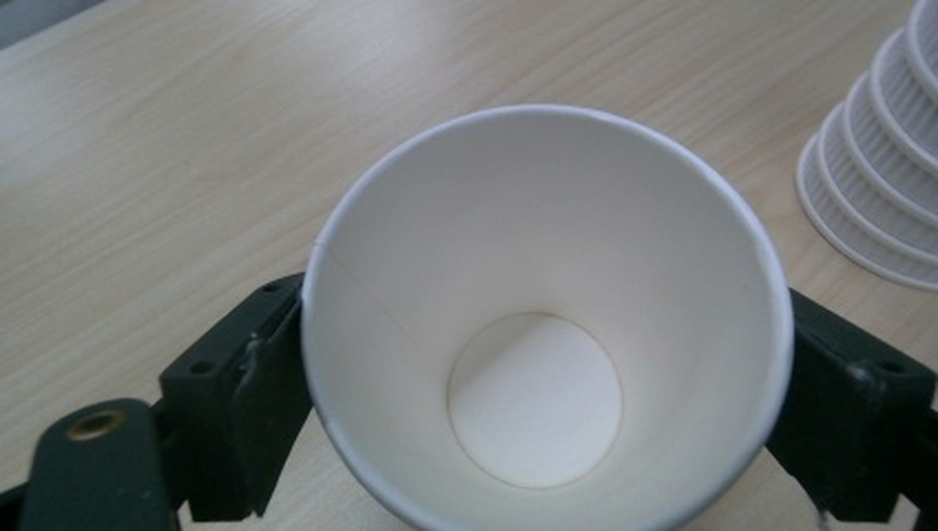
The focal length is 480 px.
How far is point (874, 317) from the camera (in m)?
0.161
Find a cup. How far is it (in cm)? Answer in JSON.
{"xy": [549, 306], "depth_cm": 14.1}
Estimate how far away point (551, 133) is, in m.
0.091
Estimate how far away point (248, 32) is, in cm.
26.6
